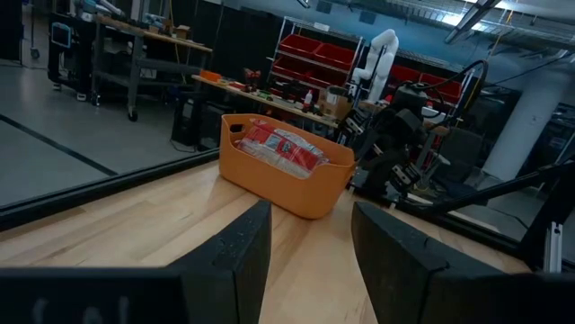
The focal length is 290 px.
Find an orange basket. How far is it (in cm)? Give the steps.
Pixel: (306, 196)
Edge pixels: (221, 141), (343, 189)
Size in pixels = sqrt((343 - 221)^2 + (189 - 141)^2) = 131 px
Actual size: about 25.5 cm
Distance from the camera = focal length * actual size / size in pixels = 290 * 25.5 / 131 = 56.5 cm
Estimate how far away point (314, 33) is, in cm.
416.5
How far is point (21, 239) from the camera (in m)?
0.307
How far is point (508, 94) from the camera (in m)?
4.410
